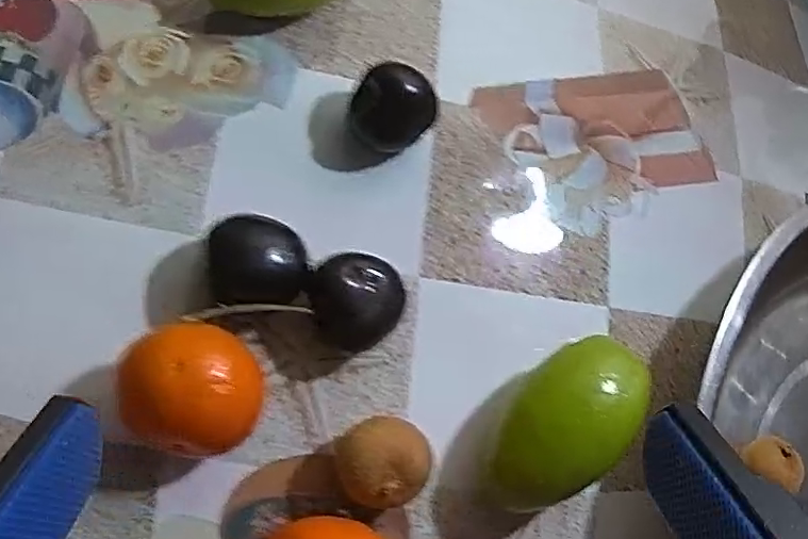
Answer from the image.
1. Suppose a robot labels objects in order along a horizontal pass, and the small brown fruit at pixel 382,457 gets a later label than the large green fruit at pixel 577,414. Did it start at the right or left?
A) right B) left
A
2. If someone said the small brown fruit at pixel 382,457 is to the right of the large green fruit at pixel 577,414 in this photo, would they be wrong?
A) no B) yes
B
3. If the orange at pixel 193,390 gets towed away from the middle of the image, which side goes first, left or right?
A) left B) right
A
